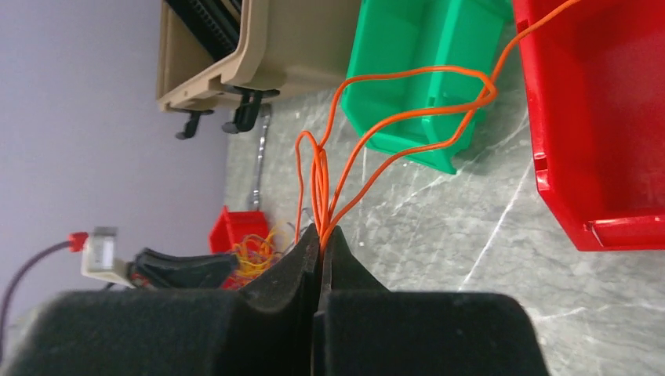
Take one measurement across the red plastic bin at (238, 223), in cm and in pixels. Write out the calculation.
True size ≈ 11.7 cm
Opposite edges: (209, 235), (263, 215)
Size in the image = √((263 − 209)² + (235 − 215)²) = 58 px
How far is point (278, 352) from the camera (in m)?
0.052
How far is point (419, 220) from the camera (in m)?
0.372
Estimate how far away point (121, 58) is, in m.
0.725
